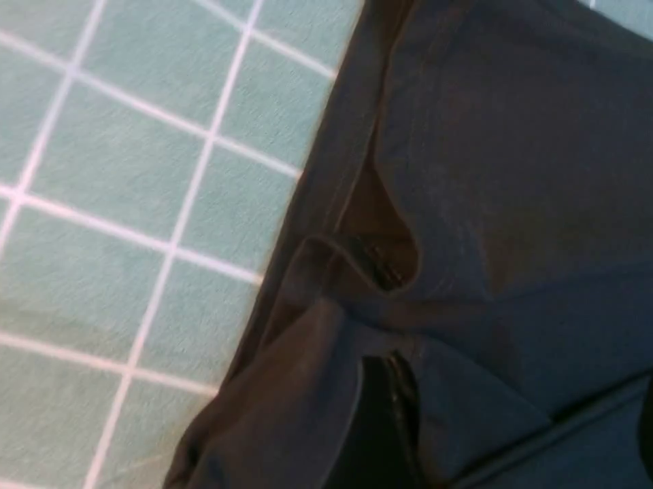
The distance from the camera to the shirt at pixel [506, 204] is 248 millimetres.
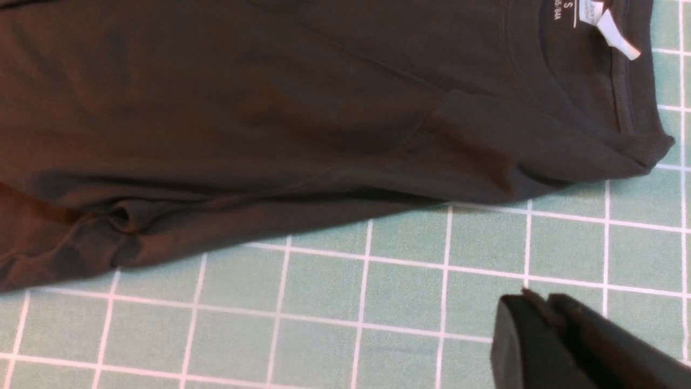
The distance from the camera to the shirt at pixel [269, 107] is 309 millimetres.
